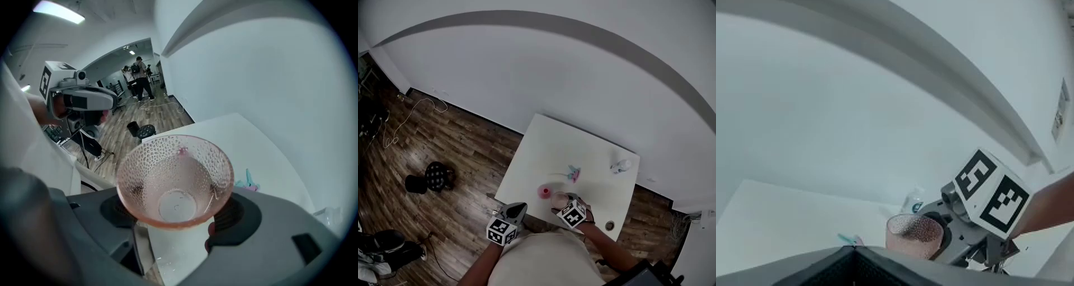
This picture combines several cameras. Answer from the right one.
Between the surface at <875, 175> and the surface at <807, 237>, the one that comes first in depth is the surface at <807, 237>.
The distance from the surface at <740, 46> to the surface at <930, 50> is 73.8cm.
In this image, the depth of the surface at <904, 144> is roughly 79.9cm.
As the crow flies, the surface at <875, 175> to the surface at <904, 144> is 19.5cm.
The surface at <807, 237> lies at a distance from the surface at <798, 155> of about 33.3cm.
